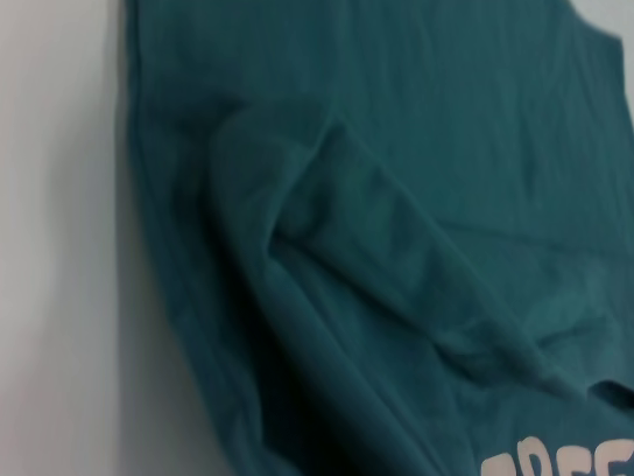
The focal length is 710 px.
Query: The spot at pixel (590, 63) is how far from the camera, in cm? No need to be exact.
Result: It's about 60 cm away.
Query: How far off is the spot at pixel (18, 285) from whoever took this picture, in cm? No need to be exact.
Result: It's 19 cm away.
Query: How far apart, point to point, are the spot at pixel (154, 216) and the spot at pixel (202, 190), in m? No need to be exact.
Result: Somewhere around 0.02 m.
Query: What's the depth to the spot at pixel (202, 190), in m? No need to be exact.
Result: I'd estimate 0.25 m.
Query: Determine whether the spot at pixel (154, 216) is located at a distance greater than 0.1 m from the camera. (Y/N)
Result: Y
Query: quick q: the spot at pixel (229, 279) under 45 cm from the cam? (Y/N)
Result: Y
